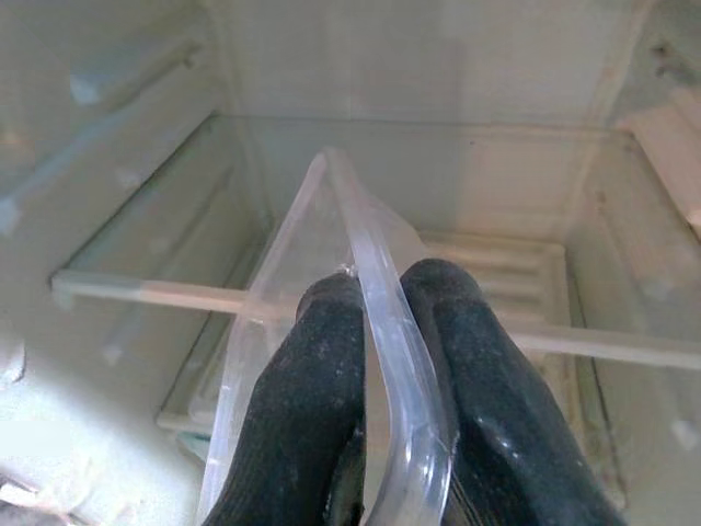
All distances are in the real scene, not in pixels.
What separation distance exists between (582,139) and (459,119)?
10.1cm

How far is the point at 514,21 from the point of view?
1.061ft

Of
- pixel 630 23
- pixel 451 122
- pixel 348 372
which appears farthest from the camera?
pixel 451 122

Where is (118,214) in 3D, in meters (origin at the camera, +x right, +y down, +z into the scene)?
(-0.156, -0.030, 0.301)

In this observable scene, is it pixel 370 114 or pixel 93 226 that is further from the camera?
pixel 370 114

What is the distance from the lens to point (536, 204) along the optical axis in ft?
1.383

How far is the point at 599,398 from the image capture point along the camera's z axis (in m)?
0.357

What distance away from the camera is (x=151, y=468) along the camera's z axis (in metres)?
0.367

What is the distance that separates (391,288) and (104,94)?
27.5 cm

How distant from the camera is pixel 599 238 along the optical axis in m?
0.415

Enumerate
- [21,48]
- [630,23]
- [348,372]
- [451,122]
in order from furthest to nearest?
[451,122] → [630,23] → [21,48] → [348,372]

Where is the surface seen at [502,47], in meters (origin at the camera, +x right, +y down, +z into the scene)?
(0.115, -0.160, 0.338)

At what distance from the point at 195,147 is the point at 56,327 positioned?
7.15 inches

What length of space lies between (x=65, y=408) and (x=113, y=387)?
0.038 meters

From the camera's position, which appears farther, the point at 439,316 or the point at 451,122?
the point at 451,122

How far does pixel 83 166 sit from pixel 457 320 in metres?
0.276

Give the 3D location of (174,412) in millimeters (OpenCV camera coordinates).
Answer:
(-149, 130, 378)

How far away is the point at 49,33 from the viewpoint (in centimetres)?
23.8

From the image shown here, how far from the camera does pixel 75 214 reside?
26.7cm

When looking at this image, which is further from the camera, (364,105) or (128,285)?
(364,105)

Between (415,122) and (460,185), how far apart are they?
3.05 inches

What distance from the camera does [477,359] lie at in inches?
2.40

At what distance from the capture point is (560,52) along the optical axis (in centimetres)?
32.9
